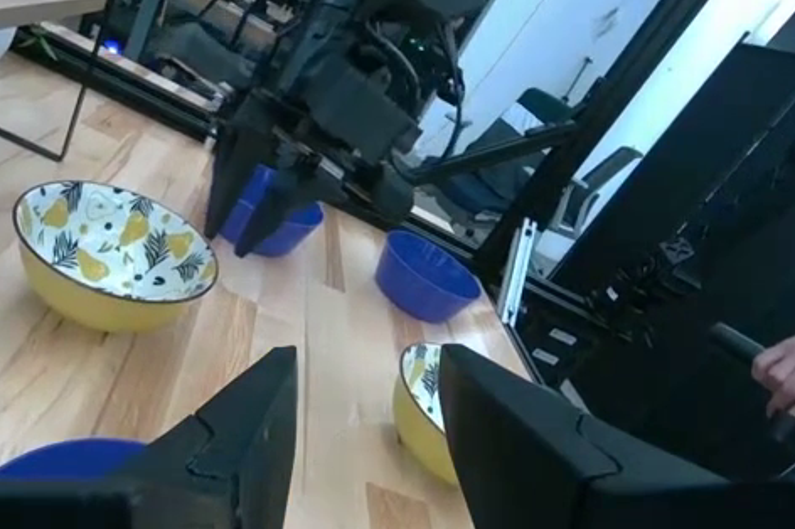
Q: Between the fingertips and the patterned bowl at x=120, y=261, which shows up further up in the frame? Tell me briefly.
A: The patterned bowl at x=120, y=261 is further up in the frame.
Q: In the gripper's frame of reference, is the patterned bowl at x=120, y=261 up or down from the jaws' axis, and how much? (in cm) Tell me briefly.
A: It's 6.2 centimetres down in the gripper's frame.
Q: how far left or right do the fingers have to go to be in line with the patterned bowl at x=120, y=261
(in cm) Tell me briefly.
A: My estimate is 15.1 centimetres left.
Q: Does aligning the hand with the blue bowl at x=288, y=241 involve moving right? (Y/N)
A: N
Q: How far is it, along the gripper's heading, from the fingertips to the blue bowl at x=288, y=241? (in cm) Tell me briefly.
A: About 40.2 centimetres.
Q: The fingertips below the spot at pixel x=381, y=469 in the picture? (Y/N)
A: N.
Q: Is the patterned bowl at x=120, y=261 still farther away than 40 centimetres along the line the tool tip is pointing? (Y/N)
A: N
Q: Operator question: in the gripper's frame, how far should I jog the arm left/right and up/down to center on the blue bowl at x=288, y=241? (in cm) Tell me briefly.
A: Move the gripper 4.5 centimetres left and 8.8 centimetres down.
